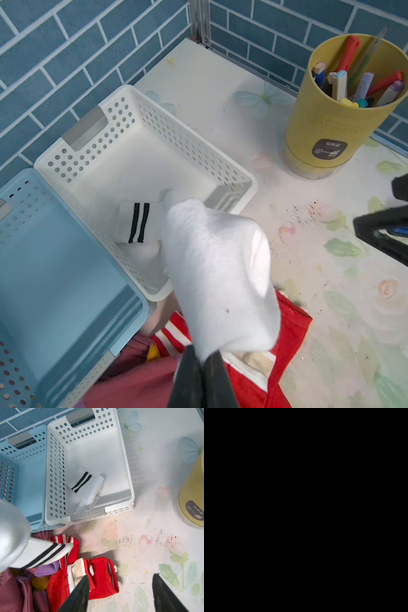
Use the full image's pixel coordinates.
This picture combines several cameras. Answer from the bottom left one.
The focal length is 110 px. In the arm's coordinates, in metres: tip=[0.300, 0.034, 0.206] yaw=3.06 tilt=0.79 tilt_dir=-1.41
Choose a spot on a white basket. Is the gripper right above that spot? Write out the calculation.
White basket: at (52, 478)
Where the gripper would land: (137, 560)
Offset right in the picture ≈ -0.217 m
Offset up in the picture ≈ 0.197 m
Picture right, in the arm's axes = (cos(yaw), sin(yaw)) = (cos(3.06), sin(3.06)) = (-0.997, 0.082)
Picture up, in the arm's axes = (-sin(yaw), cos(yaw)) = (-0.082, -0.997)
Move = offset right × picture right + offset up × picture up = -0.217 × (-0.997, 0.082) + 0.197 × (-0.082, -0.997) = (0.200, -0.214) m
Goal = tip + move = (0.300, 0.034) + (0.200, -0.214) = (0.500, -0.180) m
Length of the move = √(0.200² + (-0.214)²) = 0.293 m
Lined up (within 0.02 m)? 0.293 ≥ 0.02, so no
